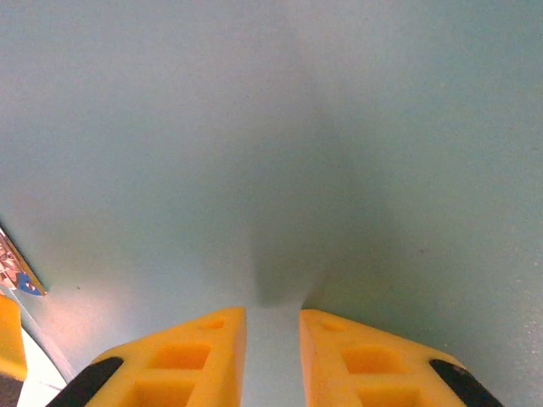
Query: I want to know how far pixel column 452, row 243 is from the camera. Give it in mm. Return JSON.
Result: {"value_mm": 62}
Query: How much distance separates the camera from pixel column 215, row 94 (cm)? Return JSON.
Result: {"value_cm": 7.0}
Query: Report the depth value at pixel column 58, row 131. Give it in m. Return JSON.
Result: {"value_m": 0.103}
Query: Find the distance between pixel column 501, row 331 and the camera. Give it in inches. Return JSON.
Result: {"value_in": 2.6}
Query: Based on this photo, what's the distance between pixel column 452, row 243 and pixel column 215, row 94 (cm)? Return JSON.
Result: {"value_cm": 5.6}
